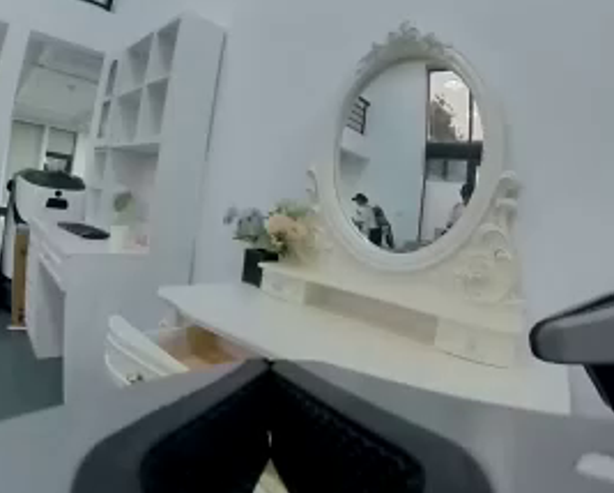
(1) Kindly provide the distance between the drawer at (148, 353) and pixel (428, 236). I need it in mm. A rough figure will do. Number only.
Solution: 761
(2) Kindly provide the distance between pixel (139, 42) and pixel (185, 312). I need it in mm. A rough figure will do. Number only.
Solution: 1664
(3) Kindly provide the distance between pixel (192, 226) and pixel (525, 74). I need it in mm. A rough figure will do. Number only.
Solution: 1446
